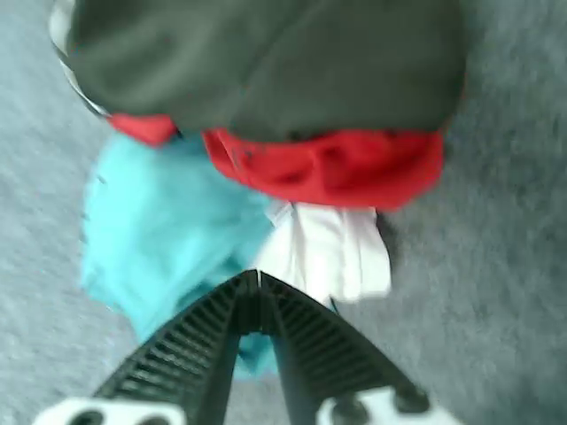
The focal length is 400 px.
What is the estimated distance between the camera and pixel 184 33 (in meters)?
0.15

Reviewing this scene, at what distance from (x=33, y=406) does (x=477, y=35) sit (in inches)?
16.69

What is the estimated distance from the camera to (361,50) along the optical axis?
0.545 ft

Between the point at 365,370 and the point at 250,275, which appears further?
the point at 250,275

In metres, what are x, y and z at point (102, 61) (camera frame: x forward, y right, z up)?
(0.154, -0.069, 0.058)

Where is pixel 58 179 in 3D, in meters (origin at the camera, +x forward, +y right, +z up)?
(0.310, -0.172, 0.026)

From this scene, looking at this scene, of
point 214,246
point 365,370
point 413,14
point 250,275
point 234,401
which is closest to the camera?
point 365,370

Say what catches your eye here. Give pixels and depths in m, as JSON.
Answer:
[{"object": "white shirt", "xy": [332, 252], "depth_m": 0.231}, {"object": "teal shirt", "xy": [151, 239], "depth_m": 0.215}]

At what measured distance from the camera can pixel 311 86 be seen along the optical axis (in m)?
0.15

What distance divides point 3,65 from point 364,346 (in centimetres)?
35.7

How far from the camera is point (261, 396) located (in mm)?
286

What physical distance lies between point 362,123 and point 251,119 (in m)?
0.05

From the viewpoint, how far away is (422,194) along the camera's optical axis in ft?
0.85

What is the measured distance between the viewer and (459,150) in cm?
25.2

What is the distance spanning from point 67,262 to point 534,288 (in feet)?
1.08

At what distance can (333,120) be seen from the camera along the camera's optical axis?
160 millimetres

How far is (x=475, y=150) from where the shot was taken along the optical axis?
0.25 metres
